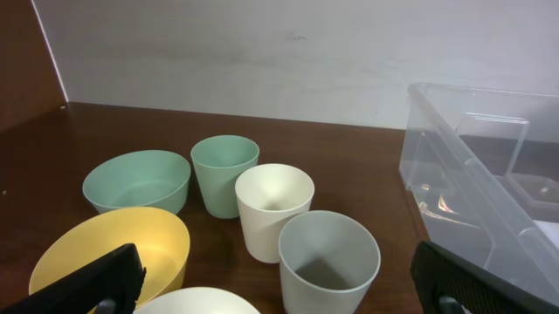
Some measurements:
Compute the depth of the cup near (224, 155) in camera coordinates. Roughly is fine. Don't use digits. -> fifteen inches
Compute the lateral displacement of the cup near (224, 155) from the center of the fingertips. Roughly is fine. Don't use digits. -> three inches to the left
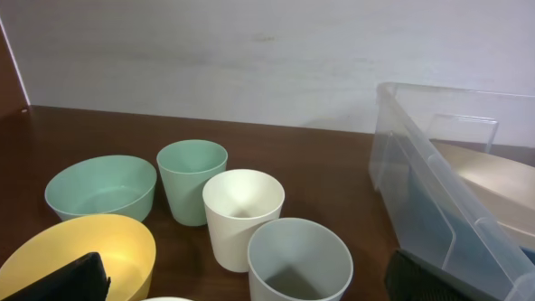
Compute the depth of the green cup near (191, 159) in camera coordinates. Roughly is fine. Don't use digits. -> fifteen inches
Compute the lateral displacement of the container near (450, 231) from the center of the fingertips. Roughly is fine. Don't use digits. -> six inches to the right
